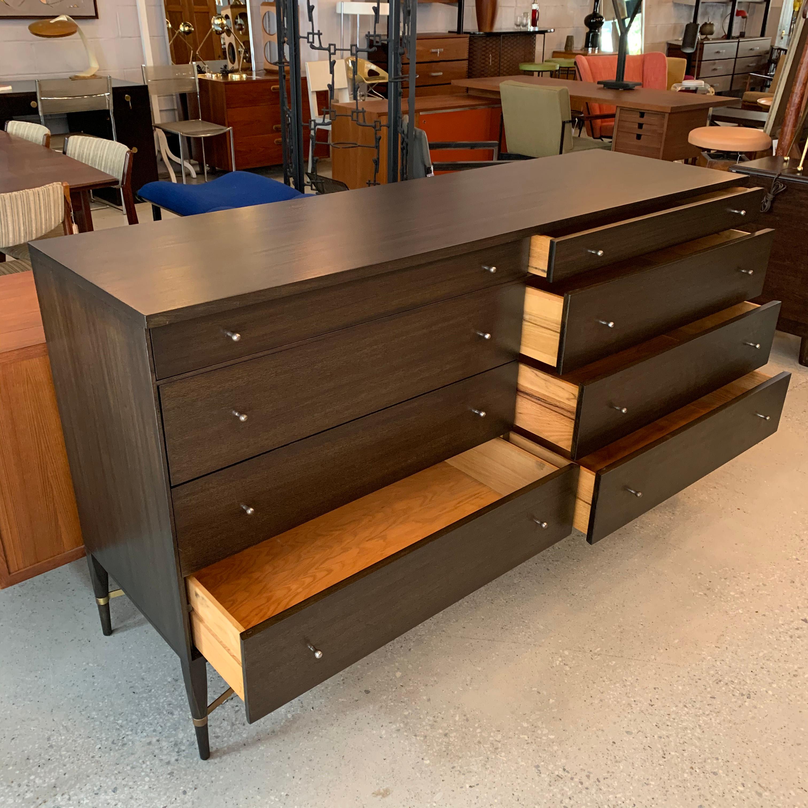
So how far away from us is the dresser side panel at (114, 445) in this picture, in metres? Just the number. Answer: 2.021
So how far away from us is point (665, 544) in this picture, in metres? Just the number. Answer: 2.784
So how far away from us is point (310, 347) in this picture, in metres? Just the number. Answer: 1.976
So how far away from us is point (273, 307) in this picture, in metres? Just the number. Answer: 1.892
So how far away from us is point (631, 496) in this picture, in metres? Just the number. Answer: 2.471
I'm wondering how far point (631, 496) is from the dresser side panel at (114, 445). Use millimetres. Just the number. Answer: 1094
